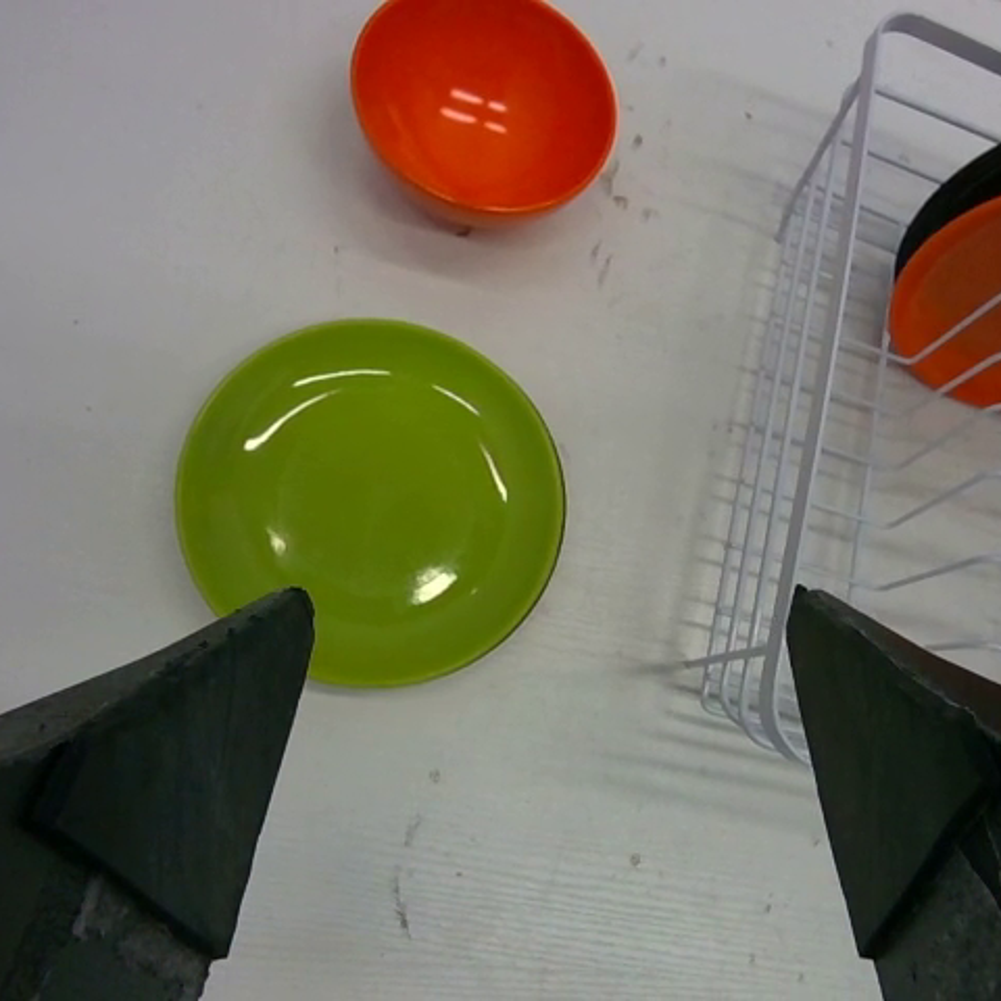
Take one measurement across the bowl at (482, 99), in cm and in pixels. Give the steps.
Physical size ~ 11.1 cm
Edges: (357, 112), (616, 112)
Size in pixels = 616 - 357 = 259 px
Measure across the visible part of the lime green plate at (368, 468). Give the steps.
Physical size ~ 15.2 cm
Edges: (213, 392), (531, 606)
Size in pixels = sqrt((531 - 213)**2 + (606 - 392)**2) = 383 px
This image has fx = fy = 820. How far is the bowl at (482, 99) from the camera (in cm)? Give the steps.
Depth = focal length * physical size / size in pixels = 820 * 11.1 / 259 = 35.1 cm
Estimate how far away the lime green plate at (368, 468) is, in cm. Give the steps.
Depth = focal length * physical size / size in pixels = 820 * 15.2 / 383 = 32.5 cm
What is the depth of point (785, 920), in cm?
35.5
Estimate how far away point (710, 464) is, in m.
0.39
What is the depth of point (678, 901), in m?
0.34
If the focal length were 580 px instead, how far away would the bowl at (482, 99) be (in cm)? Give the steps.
Depth = focal length * physical size / size in pixels = 580 * 11.1 / 259 = 24.9 cm
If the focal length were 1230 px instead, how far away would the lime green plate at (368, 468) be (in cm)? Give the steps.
Depth = focal length * physical size / size in pixels = 1230 * 15.2 / 383 = 48.8 cm
